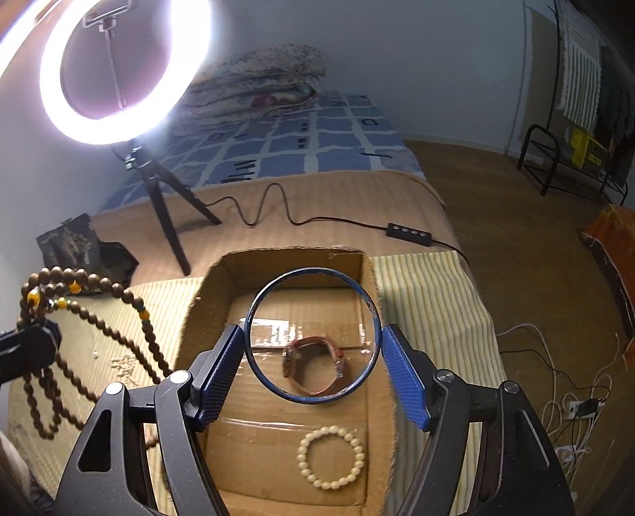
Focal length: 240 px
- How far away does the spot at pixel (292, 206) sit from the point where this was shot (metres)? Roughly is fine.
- It's about 0.41 metres away.
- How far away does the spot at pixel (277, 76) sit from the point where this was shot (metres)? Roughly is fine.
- It's about 0.75 metres away.
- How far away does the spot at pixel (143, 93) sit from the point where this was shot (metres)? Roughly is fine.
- It's about 0.18 metres away.
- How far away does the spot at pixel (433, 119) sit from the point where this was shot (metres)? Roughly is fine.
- It's about 1.24 metres away.
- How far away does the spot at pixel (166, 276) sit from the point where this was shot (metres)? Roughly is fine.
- It's about 0.34 metres away.
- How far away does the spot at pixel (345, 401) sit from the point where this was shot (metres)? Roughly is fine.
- It's about 0.20 metres away.
